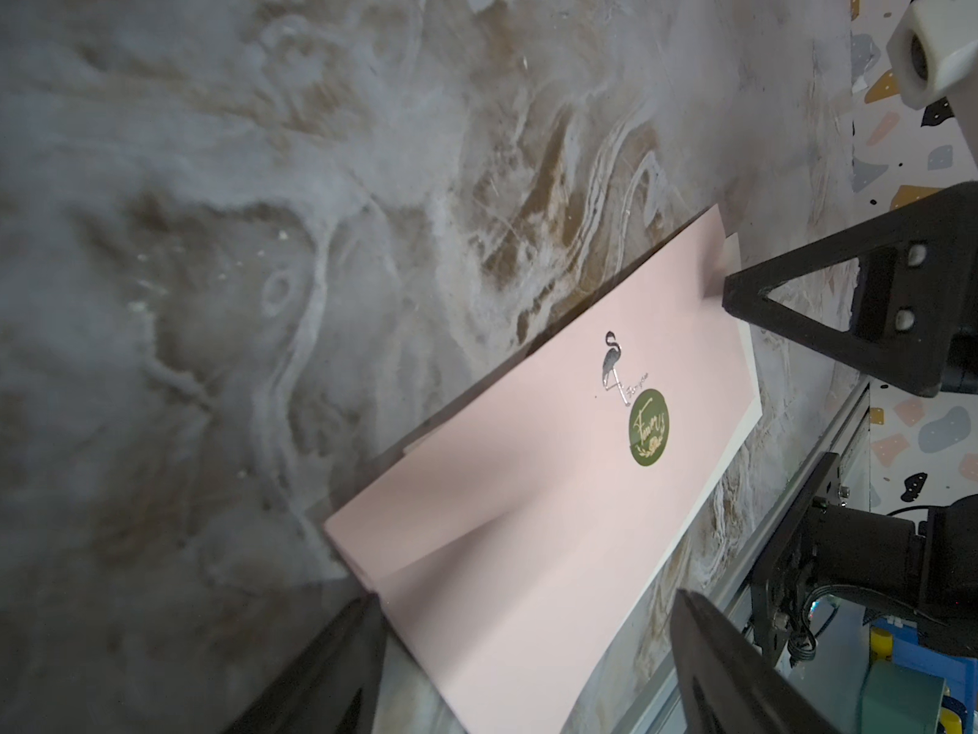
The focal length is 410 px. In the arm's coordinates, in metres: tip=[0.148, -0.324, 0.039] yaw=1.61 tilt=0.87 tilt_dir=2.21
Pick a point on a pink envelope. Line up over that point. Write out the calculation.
Pink envelope: pixel (509, 539)
Where the gripper would land: (463, 576)
Offset right in the picture ≈ 0.016 m
Offset up in the picture ≈ 0.005 m
Picture right, in the arm's axes = (cos(yaw), sin(yaw)) = (cos(1.61), sin(1.61)) = (-0.039, 0.999)
Picture up, in the arm's axes = (-sin(yaw), cos(yaw)) = (-0.999, -0.039)
Move = offset right · picture right + offset up · picture up = 0.016 · (-0.039, 0.999) + 0.005 · (-0.999, -0.039) = (-0.006, 0.016) m
Goal = tip + move = (0.148, -0.324) + (-0.006, 0.016) = (0.142, -0.308) m
Length of the move = √((-0.006)² + 0.016²) = 0.017 m
Lined up already (within 0.02 m)? 0.017 < 0.02, so yes
